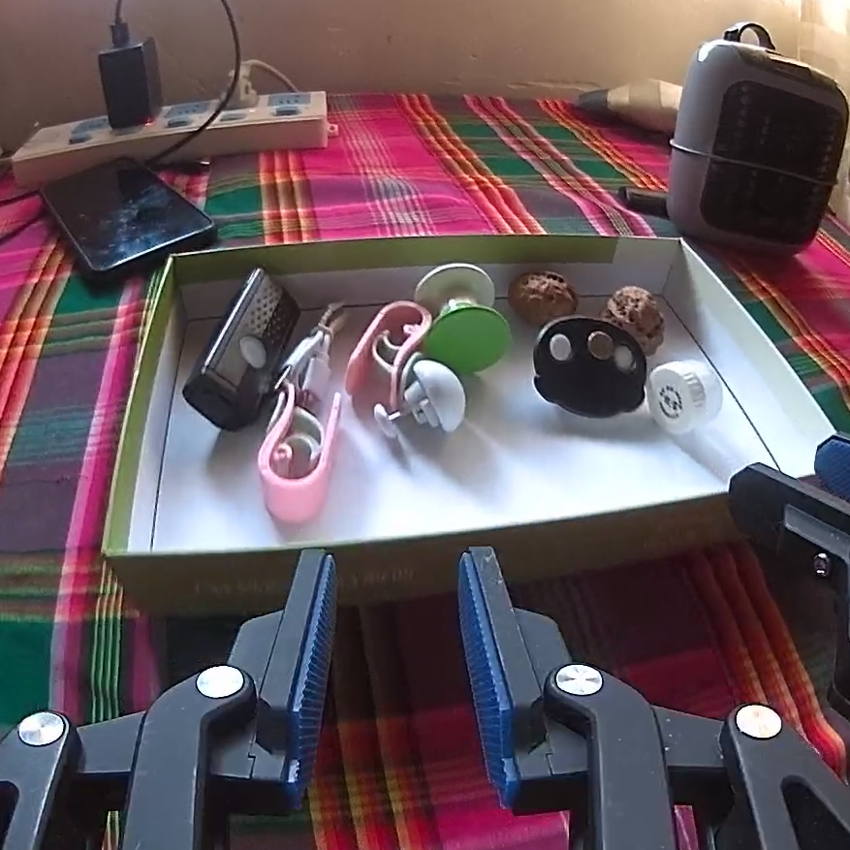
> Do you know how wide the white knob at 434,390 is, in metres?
0.022 m.
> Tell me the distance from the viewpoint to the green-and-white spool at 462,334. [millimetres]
222 mm.
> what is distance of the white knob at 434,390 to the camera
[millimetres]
200 mm.
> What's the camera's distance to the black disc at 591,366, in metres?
0.221 m.
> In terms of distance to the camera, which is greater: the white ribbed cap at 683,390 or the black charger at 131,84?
The black charger.
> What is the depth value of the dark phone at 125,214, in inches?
12.4 in.
